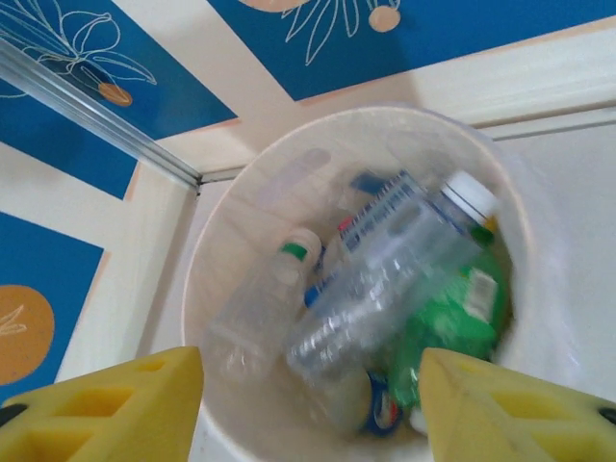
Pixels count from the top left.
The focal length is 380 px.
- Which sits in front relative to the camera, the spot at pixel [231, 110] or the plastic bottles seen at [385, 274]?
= plastic bottles seen at [385, 274]
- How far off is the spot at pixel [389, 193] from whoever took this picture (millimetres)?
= 275
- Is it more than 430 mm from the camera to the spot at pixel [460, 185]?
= No
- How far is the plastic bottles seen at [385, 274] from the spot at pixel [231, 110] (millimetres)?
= 503
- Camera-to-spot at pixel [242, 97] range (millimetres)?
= 629
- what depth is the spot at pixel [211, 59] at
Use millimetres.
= 557
